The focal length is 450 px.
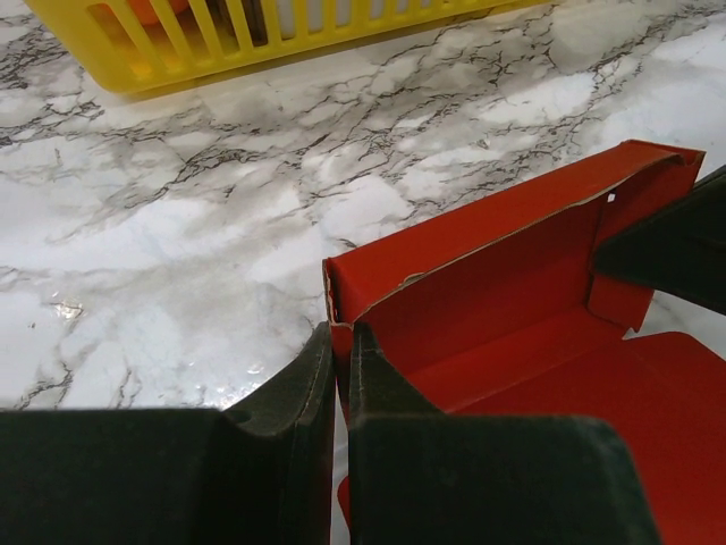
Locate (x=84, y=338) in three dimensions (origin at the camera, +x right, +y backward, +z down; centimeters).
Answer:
(-12.0, -18.7, 2.6)

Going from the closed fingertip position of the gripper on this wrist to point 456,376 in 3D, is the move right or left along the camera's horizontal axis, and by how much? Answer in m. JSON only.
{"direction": "right", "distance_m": 0.044}

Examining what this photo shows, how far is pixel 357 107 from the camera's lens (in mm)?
235

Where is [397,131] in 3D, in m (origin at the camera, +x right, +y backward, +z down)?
(0.017, -0.233, -0.077)

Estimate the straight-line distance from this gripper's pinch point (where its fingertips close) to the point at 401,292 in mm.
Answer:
27

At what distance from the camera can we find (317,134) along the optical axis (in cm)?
22.8

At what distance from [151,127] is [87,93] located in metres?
0.040

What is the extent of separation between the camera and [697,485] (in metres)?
0.153

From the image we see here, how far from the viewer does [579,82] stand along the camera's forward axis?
253 mm

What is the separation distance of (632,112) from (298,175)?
19.1cm

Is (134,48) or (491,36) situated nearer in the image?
(134,48)

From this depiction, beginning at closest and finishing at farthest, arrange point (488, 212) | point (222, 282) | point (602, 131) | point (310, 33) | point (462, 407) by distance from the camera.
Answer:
point (488, 212), point (462, 407), point (222, 282), point (310, 33), point (602, 131)

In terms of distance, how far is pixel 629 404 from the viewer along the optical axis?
0.570 ft

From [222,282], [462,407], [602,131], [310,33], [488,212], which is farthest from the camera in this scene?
[602,131]

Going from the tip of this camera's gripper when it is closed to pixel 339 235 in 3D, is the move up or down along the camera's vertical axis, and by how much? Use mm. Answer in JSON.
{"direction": "up", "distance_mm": 39}

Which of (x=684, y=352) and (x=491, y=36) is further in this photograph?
(x=491, y=36)

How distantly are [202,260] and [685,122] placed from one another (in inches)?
10.76

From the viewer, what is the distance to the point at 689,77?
26.1cm

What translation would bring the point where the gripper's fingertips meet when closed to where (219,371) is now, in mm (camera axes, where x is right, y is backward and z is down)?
(-56, -38, 21)

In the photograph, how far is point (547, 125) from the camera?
0.793 ft

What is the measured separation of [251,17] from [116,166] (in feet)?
0.312

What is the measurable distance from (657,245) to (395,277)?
11.1 centimetres

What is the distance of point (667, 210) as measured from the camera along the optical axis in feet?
0.517

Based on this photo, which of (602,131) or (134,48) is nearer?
(134,48)

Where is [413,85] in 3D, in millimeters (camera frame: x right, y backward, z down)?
(26, -243, -105)

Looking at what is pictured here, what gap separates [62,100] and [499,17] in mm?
246

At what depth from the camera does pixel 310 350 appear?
117 millimetres
